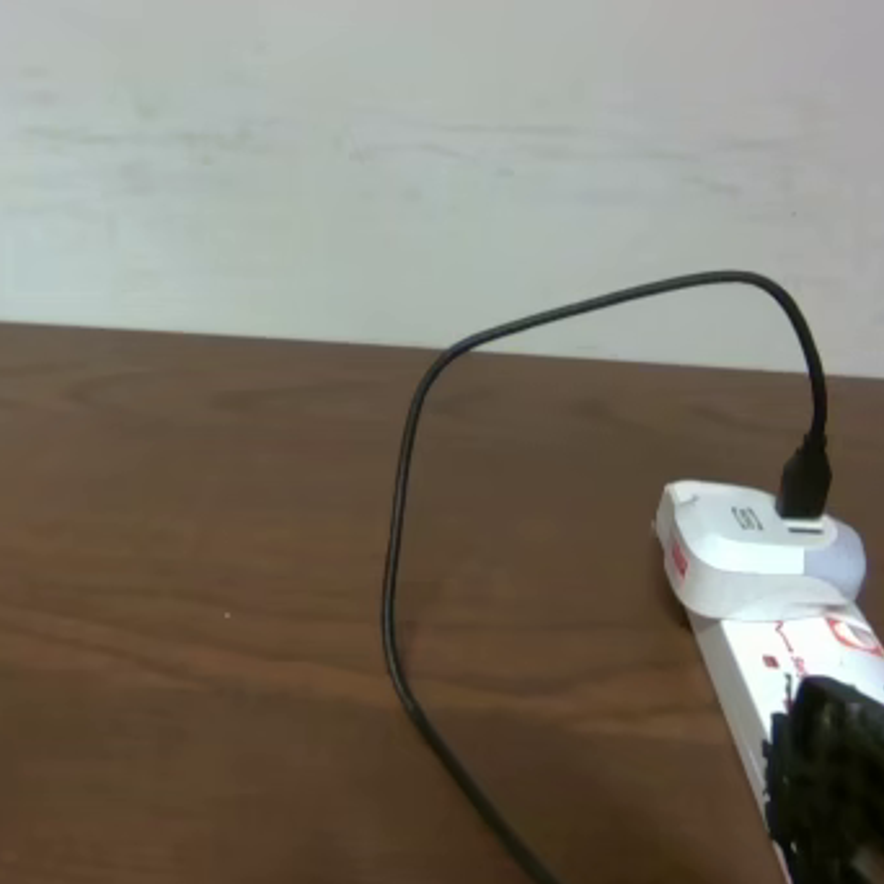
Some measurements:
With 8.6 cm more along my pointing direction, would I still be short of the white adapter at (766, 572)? yes
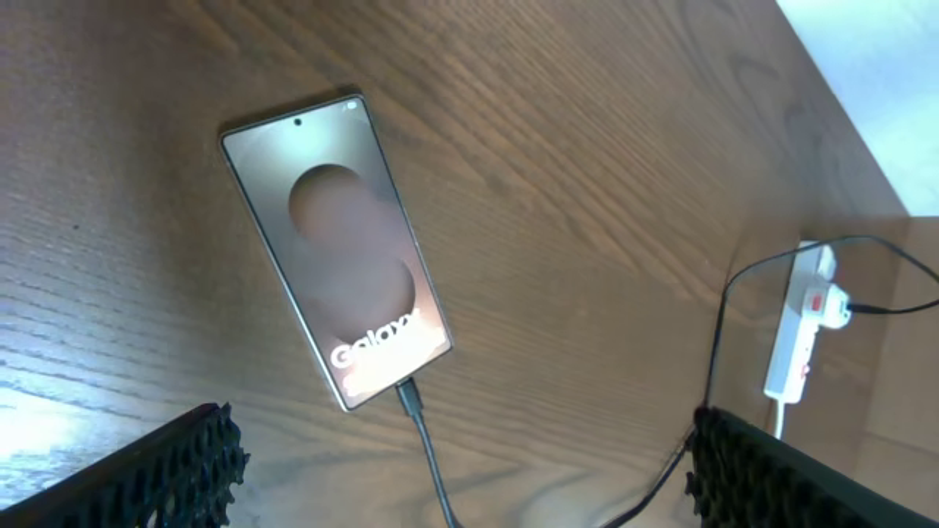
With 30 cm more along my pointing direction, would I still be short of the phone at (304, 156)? no
